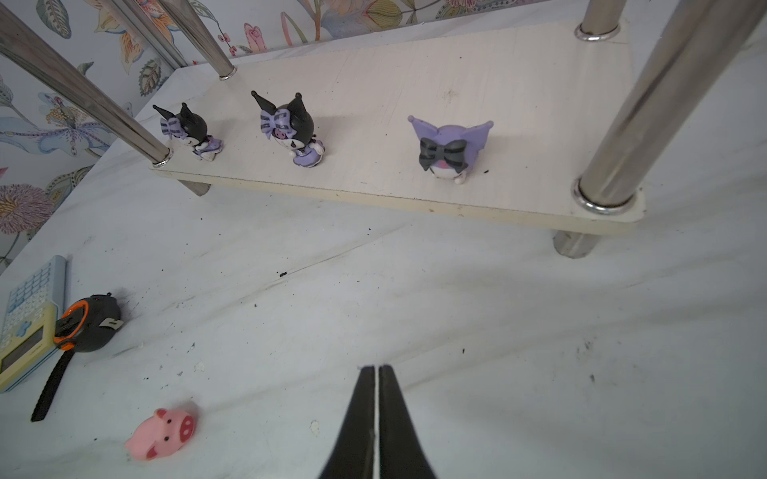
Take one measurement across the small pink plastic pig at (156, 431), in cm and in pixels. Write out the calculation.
Physical size ≈ 3.5 cm
Edge pixels: (146, 419), (175, 451)
Apparent size = √((175 - 146)² + (451 - 419)²) = 43 px
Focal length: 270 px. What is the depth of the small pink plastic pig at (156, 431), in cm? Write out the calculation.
Distance = focal length × physical size / apparent size = 270 × 3.5 / 43 = 22.0 cm
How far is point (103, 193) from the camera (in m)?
0.491
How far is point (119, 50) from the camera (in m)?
0.622
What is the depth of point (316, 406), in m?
0.217
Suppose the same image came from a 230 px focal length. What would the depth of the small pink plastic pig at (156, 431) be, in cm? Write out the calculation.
Distance = focal length × physical size / apparent size = 230 × 3.5 / 43 = 18.7 cm
